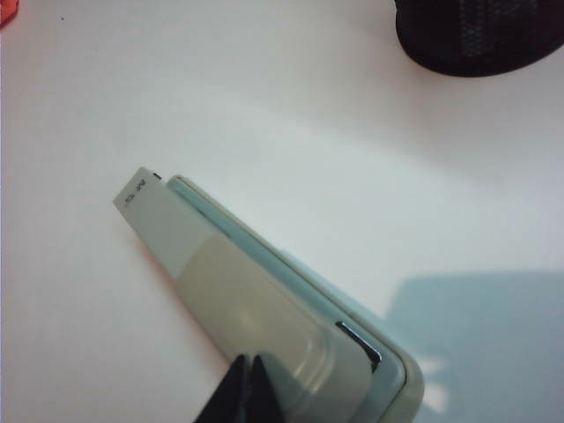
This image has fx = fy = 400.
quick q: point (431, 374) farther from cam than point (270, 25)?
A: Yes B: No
B: No
